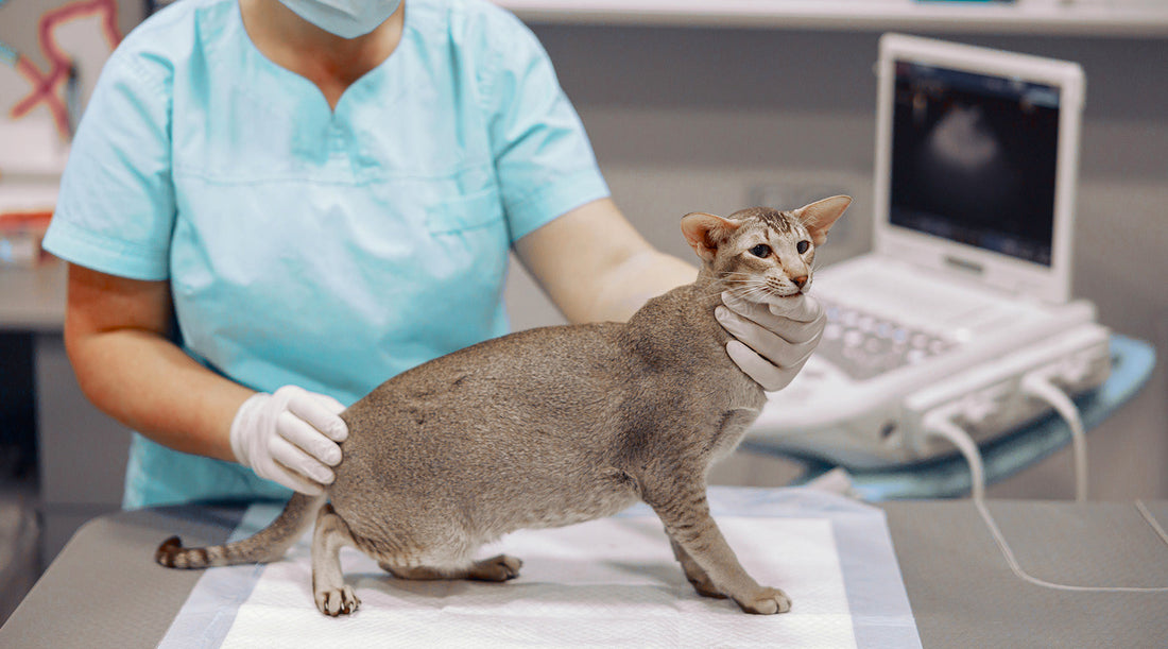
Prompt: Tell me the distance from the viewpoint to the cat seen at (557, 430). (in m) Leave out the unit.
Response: 1.31

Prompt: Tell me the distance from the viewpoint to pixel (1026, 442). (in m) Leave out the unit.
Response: 1.95

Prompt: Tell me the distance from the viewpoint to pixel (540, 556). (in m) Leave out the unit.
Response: 1.45

